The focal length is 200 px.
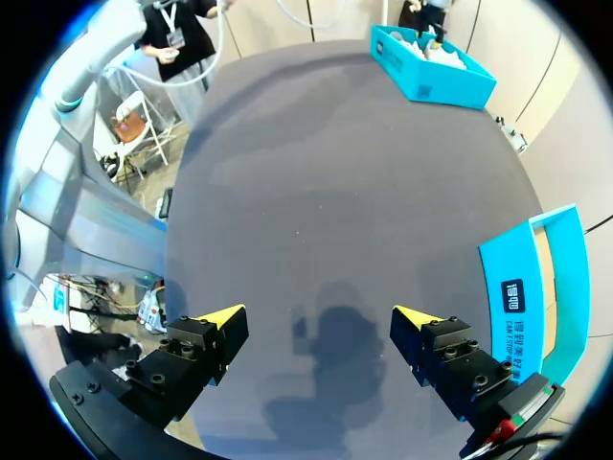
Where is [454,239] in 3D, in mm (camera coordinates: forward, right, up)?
(307, 245, -6)

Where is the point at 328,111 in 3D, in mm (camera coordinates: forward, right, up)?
(422, 21, 300)

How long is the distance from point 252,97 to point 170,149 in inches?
72.71

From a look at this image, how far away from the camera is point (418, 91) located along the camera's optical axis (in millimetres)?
382

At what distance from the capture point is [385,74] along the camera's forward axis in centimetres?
46.7

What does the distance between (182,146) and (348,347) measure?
7.218 ft

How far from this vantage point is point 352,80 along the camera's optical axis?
0.460 metres

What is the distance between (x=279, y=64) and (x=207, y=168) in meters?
0.510

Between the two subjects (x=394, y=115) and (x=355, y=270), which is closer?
(x=355, y=270)

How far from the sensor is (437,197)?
333 millimetres

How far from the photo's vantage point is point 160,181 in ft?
4.776

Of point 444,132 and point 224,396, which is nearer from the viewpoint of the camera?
point 224,396

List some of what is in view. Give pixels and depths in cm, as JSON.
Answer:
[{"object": "table", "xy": [317, 191], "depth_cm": 35.9}]

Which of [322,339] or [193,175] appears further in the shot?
[193,175]

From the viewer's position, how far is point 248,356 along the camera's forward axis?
0.937 ft

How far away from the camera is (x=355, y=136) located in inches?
15.32

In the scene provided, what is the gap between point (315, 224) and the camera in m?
0.340

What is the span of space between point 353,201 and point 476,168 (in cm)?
32.0
